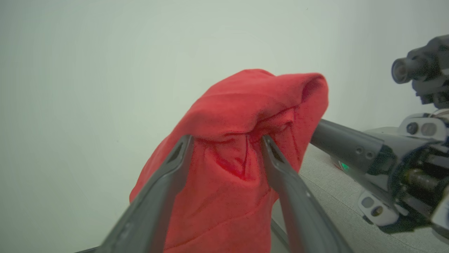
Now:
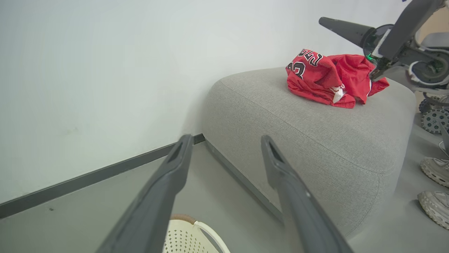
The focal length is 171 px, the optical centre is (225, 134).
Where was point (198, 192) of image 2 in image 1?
out of view
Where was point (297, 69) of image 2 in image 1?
hidden
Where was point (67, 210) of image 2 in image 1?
out of view
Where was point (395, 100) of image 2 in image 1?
out of view
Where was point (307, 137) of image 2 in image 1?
[355, 213]
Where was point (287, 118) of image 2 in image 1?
[334, 193]
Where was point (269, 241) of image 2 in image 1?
out of view
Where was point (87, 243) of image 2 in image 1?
out of view
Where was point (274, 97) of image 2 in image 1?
[321, 172]
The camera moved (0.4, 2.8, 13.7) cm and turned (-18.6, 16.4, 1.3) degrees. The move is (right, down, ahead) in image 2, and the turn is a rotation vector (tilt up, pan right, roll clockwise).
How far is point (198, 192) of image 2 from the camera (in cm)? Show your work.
Match in image 1: out of view, so can't triangulate
Estimated depth: about 57.5 cm
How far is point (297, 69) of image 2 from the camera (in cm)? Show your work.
Match in image 1: hidden, so can't triangulate
Estimated depth: about 46.1 cm
